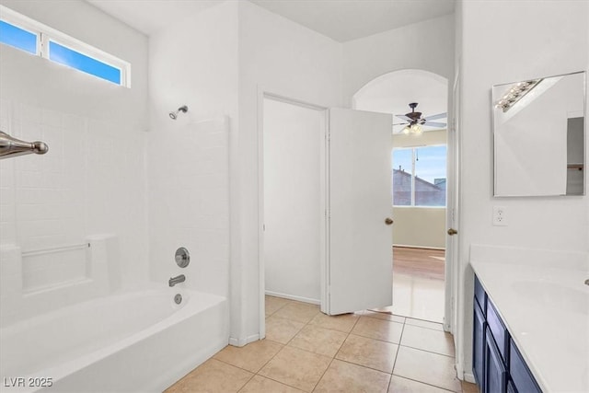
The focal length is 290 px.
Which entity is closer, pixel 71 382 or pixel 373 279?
pixel 71 382

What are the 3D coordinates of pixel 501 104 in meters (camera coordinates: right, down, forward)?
(1.27, -0.56, 1.78)

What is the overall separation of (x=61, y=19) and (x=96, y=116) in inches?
29.8

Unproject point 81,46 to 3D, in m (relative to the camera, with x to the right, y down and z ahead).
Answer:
(-1.83, -1.29, 2.50)

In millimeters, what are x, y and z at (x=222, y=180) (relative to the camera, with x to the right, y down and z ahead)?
(-612, -132, 2461)

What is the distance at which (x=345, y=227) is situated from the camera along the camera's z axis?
3.00m

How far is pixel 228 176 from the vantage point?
246 centimetres

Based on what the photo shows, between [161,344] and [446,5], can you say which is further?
[446,5]

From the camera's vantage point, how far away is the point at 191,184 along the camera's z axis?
8.60 ft

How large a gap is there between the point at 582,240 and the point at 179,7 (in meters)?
3.36

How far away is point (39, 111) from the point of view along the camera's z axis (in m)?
2.15

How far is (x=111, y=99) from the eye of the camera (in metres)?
2.67

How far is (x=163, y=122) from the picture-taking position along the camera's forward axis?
113 inches

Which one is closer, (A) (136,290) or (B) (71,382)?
(B) (71,382)

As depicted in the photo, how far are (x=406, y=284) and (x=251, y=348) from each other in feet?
8.20

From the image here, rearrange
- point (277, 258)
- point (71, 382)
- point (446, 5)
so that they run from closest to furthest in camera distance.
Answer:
point (71, 382) → point (446, 5) → point (277, 258)

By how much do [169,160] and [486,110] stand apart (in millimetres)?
2568

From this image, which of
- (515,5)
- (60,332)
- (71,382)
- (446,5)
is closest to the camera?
(71,382)

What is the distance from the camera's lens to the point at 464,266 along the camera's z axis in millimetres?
1897

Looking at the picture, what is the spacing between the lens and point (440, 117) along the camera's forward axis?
4.66m

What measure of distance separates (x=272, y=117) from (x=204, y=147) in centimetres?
123

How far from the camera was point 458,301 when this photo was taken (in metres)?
2.03

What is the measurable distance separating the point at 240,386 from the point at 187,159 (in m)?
1.85
